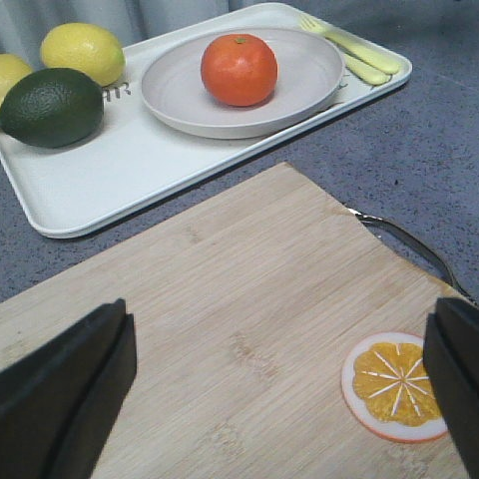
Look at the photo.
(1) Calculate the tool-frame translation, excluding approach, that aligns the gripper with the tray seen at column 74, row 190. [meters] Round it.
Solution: left 0.16m / down 0.04m
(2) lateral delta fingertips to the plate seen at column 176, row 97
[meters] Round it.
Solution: left 0.10m
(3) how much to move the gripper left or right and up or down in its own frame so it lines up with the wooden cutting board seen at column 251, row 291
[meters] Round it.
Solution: left 0.01m / down 0.07m
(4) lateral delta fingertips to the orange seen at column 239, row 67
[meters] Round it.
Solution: left 0.03m
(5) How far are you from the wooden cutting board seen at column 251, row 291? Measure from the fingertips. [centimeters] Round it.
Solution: 18cm
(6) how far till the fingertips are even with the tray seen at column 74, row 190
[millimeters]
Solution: 281mm
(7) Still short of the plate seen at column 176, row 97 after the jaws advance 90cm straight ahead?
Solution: no
